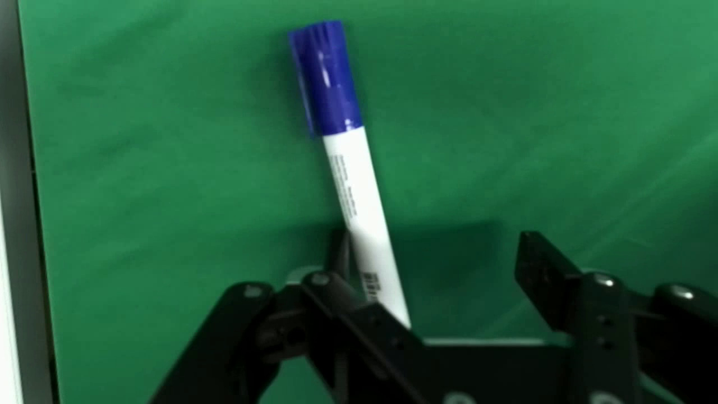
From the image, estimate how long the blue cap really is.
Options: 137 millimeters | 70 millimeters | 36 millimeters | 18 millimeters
36 millimeters
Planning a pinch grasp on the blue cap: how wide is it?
19 millimeters
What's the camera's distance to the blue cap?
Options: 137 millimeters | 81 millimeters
137 millimeters
